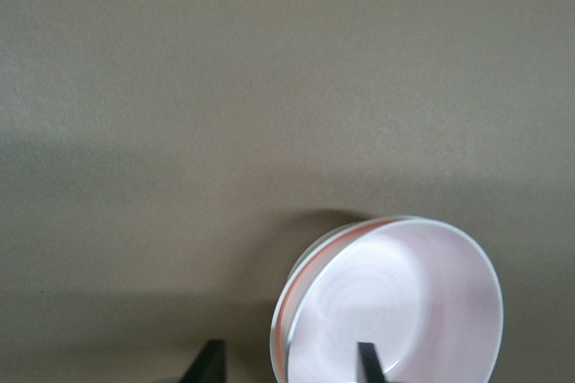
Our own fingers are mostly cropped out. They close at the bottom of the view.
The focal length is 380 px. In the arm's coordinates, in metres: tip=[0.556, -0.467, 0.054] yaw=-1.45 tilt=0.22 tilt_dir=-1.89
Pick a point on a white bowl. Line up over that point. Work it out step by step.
White bowl: pixel (402, 284)
Where the gripper would land: (289, 372)
Offset right in the image ≈ 0.072 m
Offset up in the image ≈ 0.021 m
Image right, in the arm's axes = (cos(yaw), sin(yaw)) = (cos(-1.45), sin(-1.45)) = (0.121, -0.993)
Image up, in the arm's axes = (-sin(yaw), cos(yaw)) = (0.993, 0.121)
Move = offset right * image right + offset up * image up = 0.072 * (0.121, -0.993) + 0.021 * (0.993, 0.121) = (0.030, -0.069) m
New position = tip + move = (0.556, -0.467) + (0.030, -0.069) = (0.586, -0.536) m
Distance to move = sqrt(0.030^2 + (-0.069)^2) = 0.075 m
Lined up already (within 0.02 m)? 0.075 >= 0.02, so no
